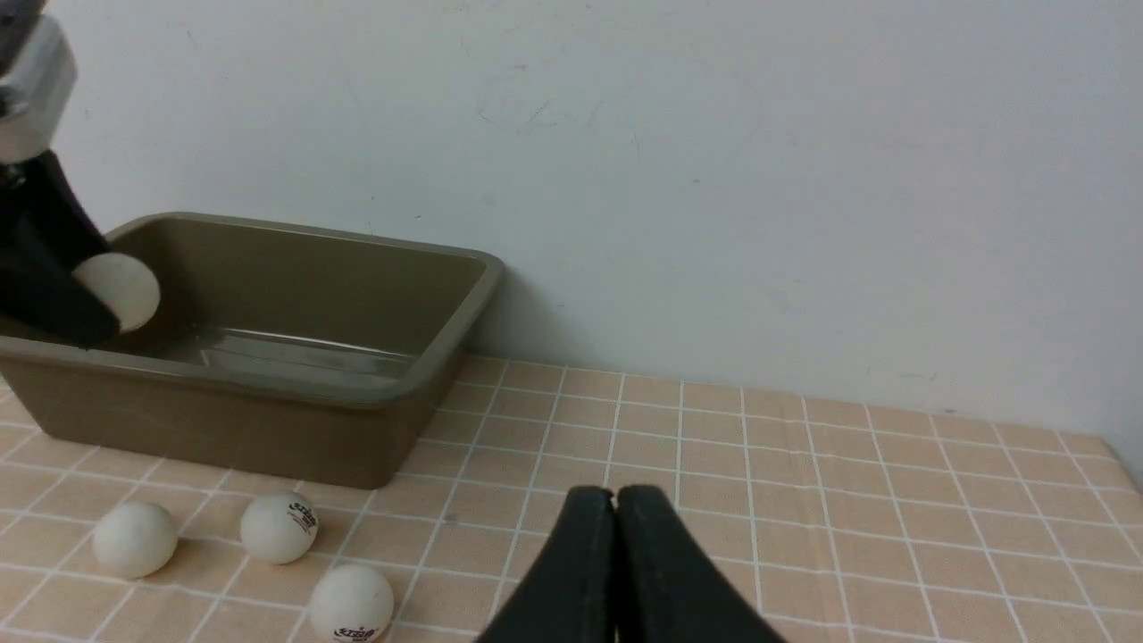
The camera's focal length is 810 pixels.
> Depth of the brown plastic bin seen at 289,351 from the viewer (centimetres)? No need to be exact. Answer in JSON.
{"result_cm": 67}
